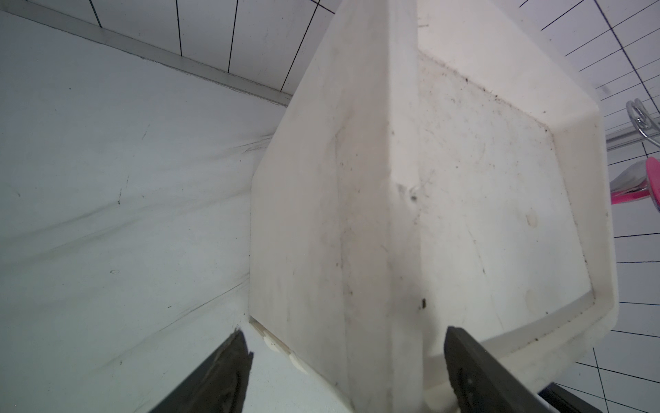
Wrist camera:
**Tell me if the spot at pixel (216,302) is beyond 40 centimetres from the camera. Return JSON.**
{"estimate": false}

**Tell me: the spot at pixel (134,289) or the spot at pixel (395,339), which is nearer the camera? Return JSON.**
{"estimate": "spot at pixel (395,339)"}

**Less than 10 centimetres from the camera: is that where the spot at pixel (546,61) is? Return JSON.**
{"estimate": false}

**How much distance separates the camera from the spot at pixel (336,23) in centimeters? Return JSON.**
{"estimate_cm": 12.1}

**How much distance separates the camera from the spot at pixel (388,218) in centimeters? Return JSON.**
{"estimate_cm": 7.4}

